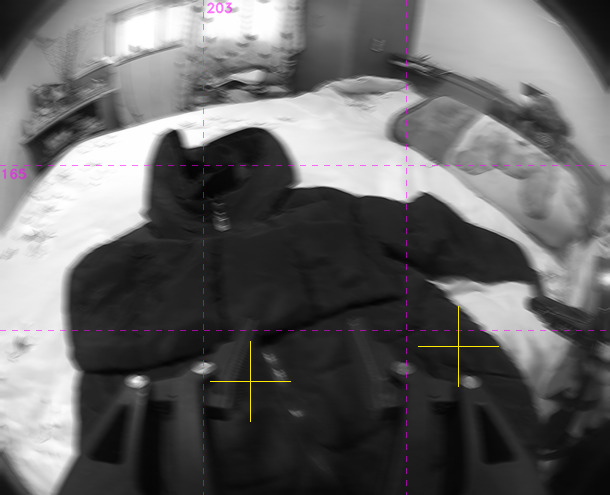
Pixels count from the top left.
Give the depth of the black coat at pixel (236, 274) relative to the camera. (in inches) 10.5 inches
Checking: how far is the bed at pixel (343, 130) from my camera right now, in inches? 27.6 inches
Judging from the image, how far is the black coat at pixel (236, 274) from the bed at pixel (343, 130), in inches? 26.4 inches
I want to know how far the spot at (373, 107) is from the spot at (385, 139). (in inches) 14.4 inches
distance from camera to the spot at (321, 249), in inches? 12.0 inches
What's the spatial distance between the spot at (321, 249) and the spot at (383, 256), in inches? 3.4 inches
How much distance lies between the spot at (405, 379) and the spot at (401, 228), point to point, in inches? 11.8 inches
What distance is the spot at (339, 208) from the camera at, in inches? 14.0 inches
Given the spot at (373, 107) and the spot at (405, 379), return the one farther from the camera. the spot at (373, 107)
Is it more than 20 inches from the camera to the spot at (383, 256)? no
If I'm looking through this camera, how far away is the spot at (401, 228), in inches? 13.0 inches
